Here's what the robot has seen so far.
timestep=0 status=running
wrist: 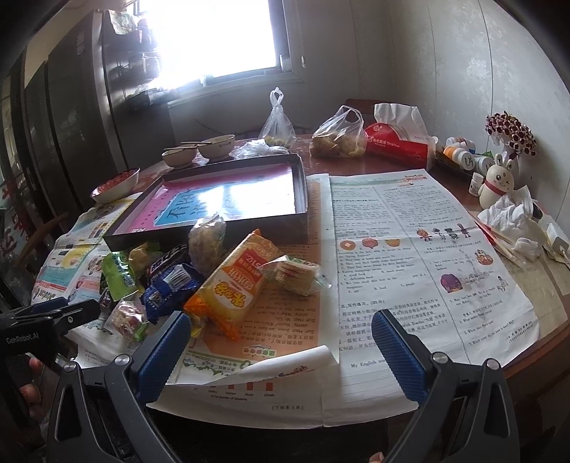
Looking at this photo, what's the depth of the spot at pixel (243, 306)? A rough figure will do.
17 cm
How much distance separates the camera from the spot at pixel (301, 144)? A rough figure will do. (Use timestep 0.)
61 cm
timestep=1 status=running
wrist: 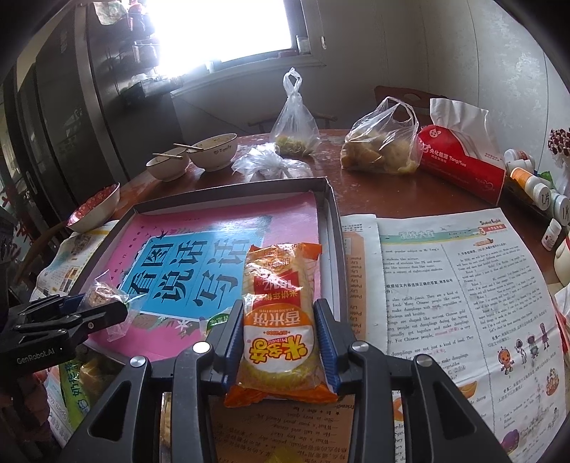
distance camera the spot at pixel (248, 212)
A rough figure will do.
26 cm
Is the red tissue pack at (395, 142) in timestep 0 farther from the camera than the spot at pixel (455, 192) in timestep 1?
Yes
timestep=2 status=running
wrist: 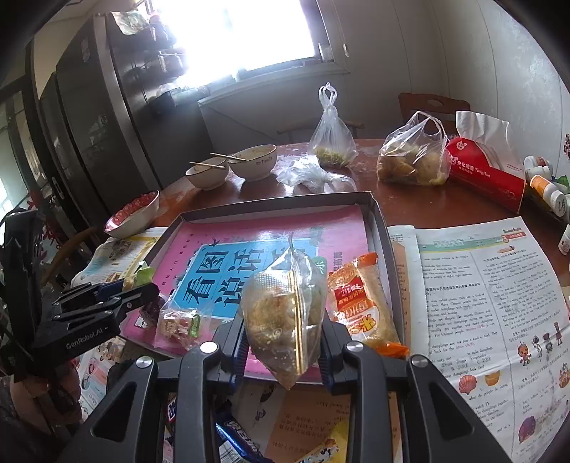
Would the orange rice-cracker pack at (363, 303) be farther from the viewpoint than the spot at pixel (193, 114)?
No
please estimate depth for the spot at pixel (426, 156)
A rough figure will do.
29 cm
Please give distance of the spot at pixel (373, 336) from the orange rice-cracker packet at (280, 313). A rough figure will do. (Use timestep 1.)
9 cm
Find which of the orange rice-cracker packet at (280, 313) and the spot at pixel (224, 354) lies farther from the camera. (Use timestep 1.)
The orange rice-cracker packet at (280, 313)
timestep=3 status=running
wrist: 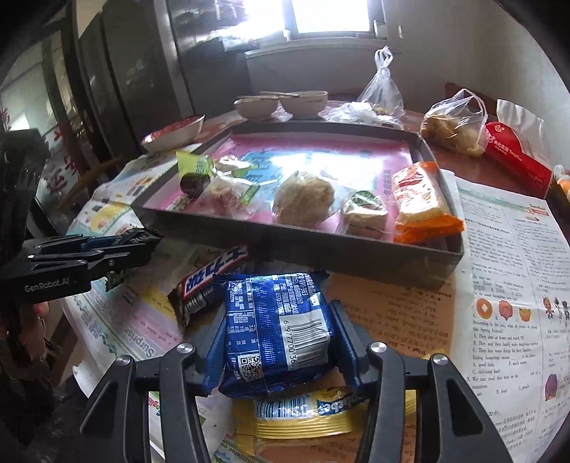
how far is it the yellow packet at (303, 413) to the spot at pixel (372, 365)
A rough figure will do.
4 cm
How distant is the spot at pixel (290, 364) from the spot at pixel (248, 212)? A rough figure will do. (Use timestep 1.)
20 cm
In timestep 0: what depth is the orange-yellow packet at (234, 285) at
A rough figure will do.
17 cm
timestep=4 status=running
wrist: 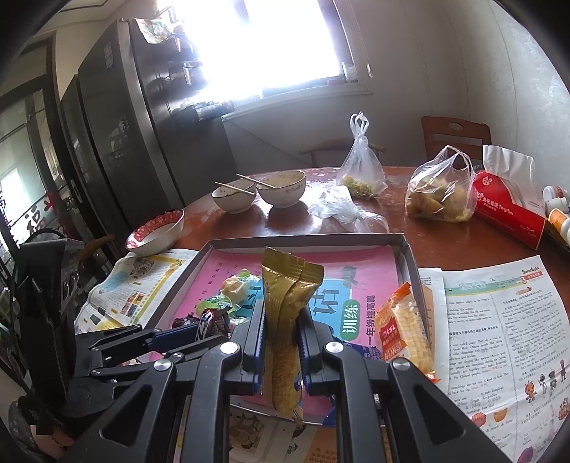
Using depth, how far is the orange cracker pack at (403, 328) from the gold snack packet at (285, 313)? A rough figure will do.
11 cm
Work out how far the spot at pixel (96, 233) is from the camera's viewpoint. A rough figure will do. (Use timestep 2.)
90 cm
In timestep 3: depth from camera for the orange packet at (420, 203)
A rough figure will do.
13 cm
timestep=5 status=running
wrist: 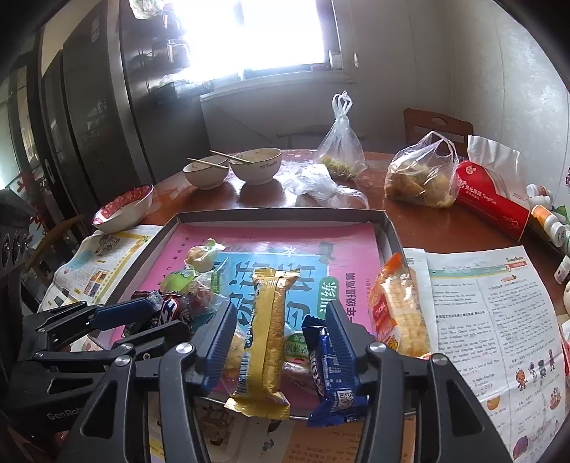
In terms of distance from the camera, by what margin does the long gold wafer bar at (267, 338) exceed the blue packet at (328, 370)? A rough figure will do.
2 cm
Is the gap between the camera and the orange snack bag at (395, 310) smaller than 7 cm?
No
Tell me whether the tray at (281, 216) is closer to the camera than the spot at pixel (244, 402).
No
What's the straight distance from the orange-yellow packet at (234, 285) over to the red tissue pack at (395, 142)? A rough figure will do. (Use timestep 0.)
48 cm
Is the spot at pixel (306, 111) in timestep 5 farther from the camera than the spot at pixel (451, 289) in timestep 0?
Yes
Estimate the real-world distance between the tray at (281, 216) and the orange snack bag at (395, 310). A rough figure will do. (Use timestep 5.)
19 cm
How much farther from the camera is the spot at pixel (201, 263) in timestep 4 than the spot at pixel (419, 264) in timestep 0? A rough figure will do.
12 cm
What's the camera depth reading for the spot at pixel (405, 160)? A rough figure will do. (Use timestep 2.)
31 cm
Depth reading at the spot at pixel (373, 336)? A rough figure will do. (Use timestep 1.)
14 cm
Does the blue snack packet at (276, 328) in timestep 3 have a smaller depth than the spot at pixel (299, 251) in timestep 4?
Yes
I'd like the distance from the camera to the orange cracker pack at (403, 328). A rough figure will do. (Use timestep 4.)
15 cm
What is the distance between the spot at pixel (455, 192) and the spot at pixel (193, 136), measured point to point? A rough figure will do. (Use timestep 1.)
137 cm
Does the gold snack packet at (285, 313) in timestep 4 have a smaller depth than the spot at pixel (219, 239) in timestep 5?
Yes
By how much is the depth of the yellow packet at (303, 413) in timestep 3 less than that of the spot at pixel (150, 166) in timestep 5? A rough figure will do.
71 cm
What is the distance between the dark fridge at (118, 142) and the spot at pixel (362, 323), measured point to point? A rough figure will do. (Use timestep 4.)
115 cm
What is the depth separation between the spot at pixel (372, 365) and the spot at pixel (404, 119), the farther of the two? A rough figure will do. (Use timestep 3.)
34 cm
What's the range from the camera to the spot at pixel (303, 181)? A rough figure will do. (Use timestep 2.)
36 cm
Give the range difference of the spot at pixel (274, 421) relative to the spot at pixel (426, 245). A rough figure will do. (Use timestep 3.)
-5 cm
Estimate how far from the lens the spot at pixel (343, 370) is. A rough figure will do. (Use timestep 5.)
8 cm
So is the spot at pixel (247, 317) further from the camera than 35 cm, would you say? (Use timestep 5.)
No
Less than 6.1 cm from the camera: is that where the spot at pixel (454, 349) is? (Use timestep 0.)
No
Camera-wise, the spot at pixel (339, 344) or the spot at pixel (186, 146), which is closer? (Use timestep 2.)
The spot at pixel (339, 344)
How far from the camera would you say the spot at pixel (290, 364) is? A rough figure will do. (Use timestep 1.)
9 cm
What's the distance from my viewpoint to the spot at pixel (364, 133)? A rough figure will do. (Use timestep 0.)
45 cm
